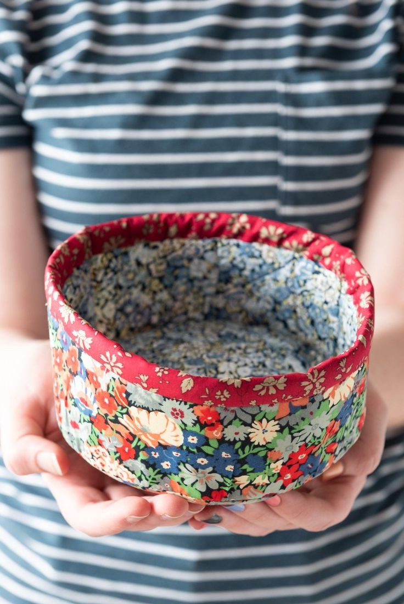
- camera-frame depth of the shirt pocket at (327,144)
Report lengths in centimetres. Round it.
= 70
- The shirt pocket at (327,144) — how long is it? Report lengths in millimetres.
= 126
